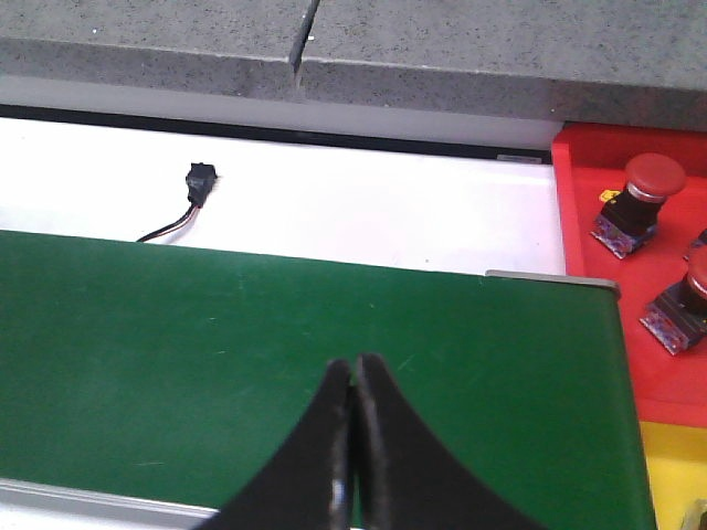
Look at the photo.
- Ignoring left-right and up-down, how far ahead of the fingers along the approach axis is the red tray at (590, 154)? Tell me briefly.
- About 36.2 cm.
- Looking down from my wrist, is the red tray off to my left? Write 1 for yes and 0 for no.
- 0
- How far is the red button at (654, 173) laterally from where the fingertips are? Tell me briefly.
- About 19.7 cm to the right.
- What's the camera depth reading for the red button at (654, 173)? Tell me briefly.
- 36.4 cm or so.
